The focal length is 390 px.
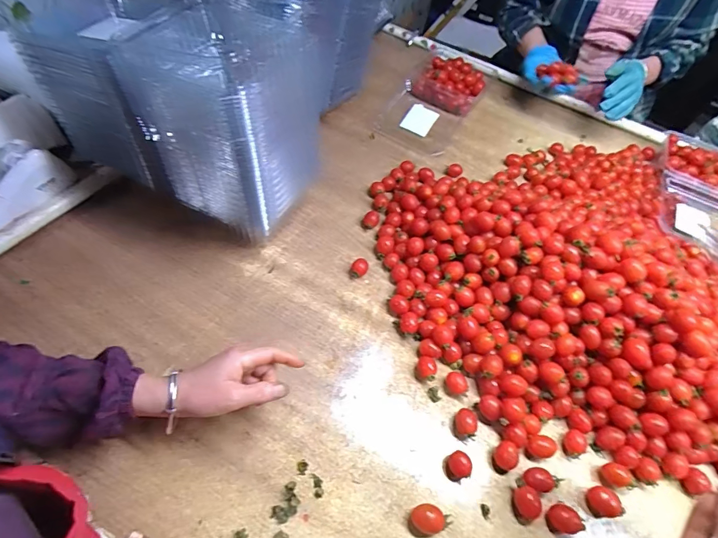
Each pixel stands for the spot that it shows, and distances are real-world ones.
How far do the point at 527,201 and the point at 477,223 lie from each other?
0.107m

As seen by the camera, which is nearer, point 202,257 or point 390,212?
point 202,257

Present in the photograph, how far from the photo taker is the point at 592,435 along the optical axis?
20.27 inches

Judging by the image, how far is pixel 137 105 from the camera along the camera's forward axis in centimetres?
48.1

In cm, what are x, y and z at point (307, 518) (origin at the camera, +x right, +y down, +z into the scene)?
(-5.5, 26.8, 42.2)

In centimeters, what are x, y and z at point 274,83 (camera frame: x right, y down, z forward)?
(-10.0, -22.0, 46.5)

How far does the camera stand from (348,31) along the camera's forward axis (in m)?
0.743

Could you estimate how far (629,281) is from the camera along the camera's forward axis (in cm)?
54.6

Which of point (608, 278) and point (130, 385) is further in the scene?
point (608, 278)

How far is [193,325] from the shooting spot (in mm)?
533

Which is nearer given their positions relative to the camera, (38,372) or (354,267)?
(38,372)

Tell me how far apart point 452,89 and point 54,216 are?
80.7cm

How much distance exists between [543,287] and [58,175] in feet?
2.408

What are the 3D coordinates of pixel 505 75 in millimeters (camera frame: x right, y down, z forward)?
(379, -503, 1019)

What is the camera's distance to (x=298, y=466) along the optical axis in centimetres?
44.9

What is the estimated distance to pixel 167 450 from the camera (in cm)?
44.2

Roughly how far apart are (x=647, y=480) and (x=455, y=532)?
0.254m

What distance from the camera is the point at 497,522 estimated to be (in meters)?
0.445

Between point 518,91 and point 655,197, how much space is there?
16.76 inches

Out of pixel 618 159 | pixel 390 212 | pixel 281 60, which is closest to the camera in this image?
pixel 281 60

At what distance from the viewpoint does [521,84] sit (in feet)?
3.367

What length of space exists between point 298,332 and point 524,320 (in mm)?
316

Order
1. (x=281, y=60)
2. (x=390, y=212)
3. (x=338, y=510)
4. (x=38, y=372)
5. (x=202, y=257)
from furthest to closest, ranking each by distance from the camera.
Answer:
(x=390, y=212)
(x=202, y=257)
(x=281, y=60)
(x=338, y=510)
(x=38, y=372)
